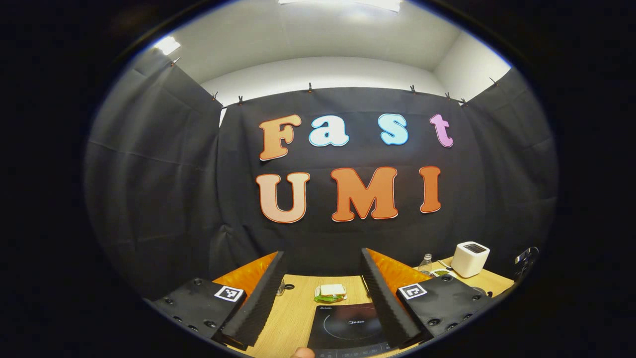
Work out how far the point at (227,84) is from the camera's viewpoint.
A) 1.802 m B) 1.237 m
A
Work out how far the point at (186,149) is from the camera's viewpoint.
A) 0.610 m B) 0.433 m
A
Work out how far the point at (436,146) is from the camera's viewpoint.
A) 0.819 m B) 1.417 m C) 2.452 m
A
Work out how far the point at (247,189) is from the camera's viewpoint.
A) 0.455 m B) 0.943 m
B
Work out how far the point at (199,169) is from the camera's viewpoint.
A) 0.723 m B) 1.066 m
A
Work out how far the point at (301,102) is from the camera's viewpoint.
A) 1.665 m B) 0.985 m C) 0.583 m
B
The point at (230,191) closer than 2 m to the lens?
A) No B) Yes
B
